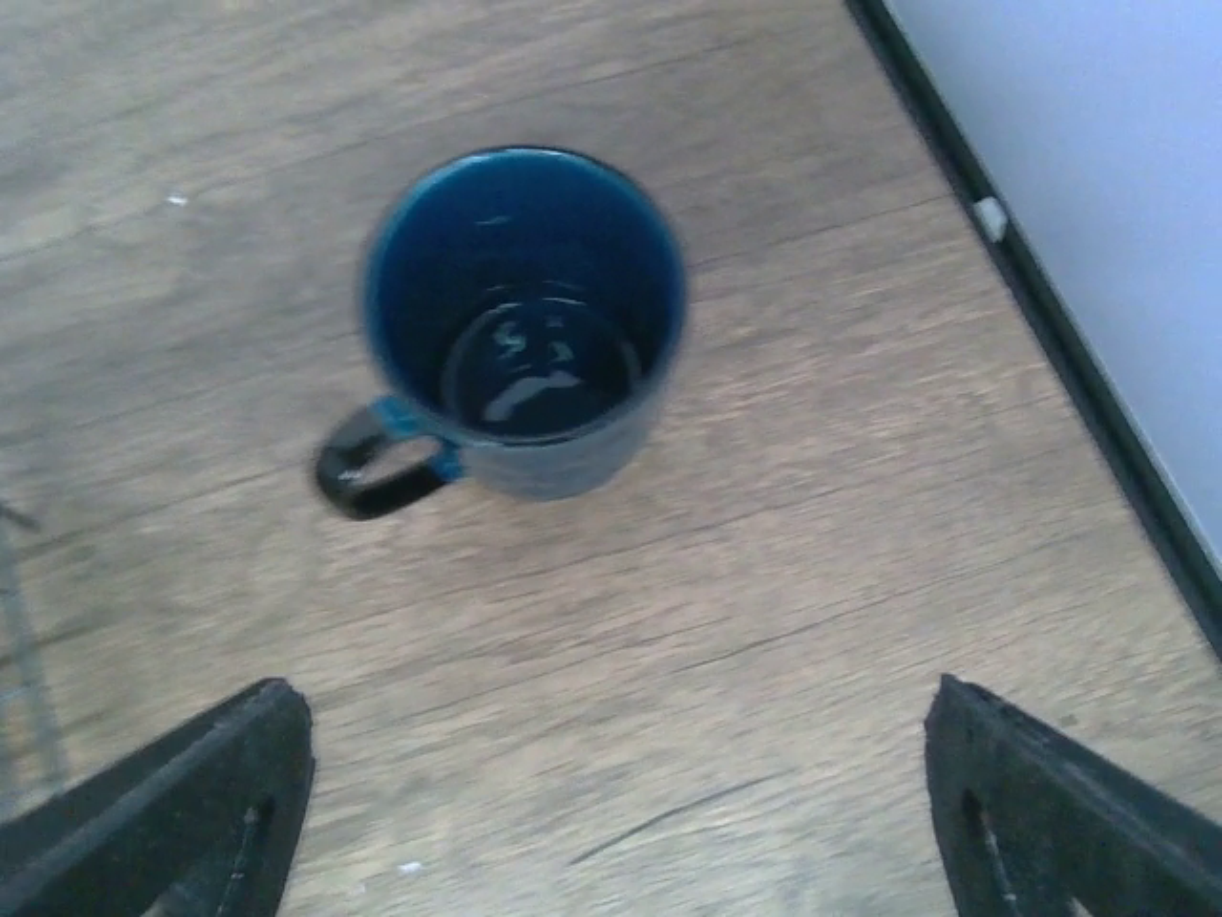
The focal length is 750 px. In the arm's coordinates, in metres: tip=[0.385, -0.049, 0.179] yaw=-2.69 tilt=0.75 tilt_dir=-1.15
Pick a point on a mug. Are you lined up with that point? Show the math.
Mug: pixel (524, 297)
Spot straight below the gripper: (607, 707)
Offset right in the image ≈ -0.031 m
Offset up in the image ≈ 0.143 m
Image right, in the arm's axes = (cos(yaw), sin(yaw)) = (cos(-2.69), sin(-2.69)) = (-0.900, -0.436)
Image up, in the arm's axes = (-sin(yaw), cos(yaw)) = (0.436, -0.900)
Move = offset right * image right + offset up * image up = -0.031 * (-0.900, -0.436) + 0.143 * (0.436, -0.900) = (0.090, -0.115) m
Goal = tip + move = (0.385, -0.049) + (0.090, -0.115) = (0.475, -0.164) m
Distance to move = sqrt(0.090^2 + (-0.115)^2) = 0.146 m
Lined up (within 0.02 m)? 0.146 >= 0.02, so no
